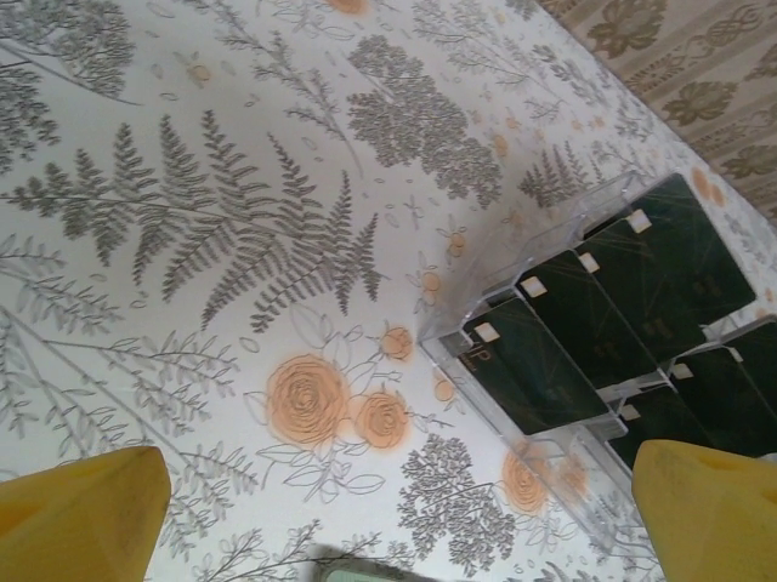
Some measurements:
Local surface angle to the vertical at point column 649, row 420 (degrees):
21°
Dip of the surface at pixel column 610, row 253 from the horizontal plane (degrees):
60°
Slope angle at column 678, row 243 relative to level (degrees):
57°
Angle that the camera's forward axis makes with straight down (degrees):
37°
